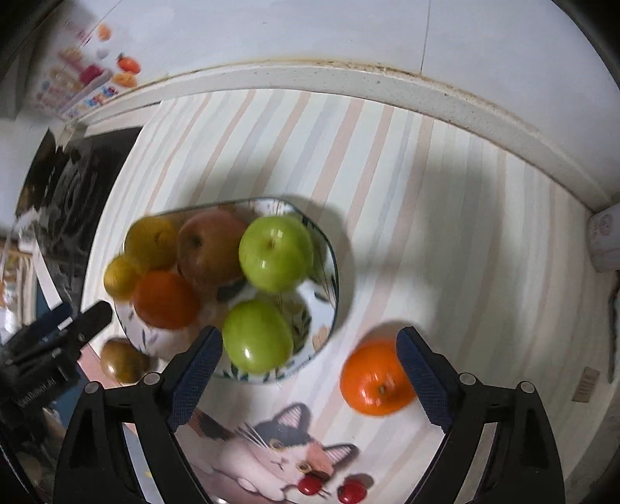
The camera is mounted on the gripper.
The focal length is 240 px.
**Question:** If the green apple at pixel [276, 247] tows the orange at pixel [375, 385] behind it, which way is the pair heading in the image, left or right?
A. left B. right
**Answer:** A

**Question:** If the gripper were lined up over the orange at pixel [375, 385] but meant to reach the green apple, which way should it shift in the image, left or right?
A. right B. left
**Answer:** B

